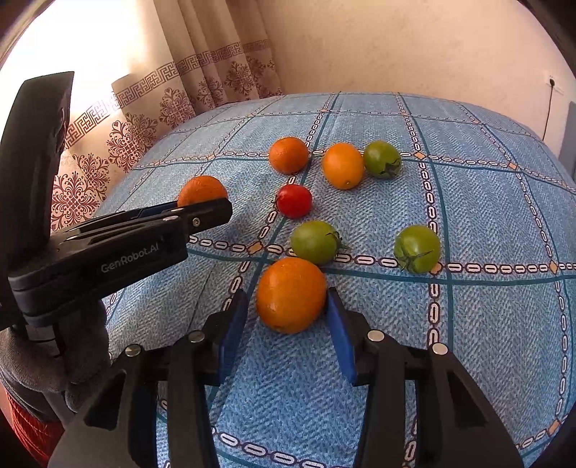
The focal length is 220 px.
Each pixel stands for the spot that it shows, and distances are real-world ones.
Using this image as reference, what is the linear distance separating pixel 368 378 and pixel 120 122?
1.785 ft

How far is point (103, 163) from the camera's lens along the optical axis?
0.37 meters

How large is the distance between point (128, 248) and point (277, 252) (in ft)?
0.33

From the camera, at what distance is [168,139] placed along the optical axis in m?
0.39

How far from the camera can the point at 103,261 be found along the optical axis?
0.185 ft

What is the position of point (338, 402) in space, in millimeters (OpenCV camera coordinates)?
(26, 82, 86)

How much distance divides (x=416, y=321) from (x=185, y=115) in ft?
2.12

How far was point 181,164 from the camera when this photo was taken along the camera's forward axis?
280 mm

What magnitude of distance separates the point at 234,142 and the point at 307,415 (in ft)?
0.99

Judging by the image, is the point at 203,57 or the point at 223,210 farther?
the point at 203,57

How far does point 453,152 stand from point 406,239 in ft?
0.53

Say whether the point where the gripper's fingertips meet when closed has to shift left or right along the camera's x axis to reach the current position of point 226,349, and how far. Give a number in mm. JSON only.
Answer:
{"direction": "left", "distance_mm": 24}

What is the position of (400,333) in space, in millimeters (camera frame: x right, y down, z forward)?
(62, 51, 100)

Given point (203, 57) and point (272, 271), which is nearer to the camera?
point (272, 271)

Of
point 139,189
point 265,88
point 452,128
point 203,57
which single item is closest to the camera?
point 452,128

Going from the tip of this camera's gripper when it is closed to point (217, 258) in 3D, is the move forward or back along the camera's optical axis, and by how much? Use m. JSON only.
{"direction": "forward", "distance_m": 0.034}

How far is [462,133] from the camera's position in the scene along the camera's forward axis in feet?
0.64

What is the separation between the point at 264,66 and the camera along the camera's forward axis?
80.4 centimetres

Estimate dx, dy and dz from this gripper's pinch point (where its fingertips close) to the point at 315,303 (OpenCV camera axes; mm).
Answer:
(14, -4, -24)

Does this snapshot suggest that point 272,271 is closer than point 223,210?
Yes

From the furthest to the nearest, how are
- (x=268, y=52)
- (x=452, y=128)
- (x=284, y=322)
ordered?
(x=268, y=52)
(x=452, y=128)
(x=284, y=322)

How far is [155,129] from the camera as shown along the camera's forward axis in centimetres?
50.2

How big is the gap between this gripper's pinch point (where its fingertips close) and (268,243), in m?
0.05

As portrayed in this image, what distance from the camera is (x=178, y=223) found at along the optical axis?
0.08m

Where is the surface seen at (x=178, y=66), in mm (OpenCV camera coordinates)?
(-301, -481, 430)

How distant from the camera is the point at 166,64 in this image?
0.37 metres

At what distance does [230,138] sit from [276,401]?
0.31m
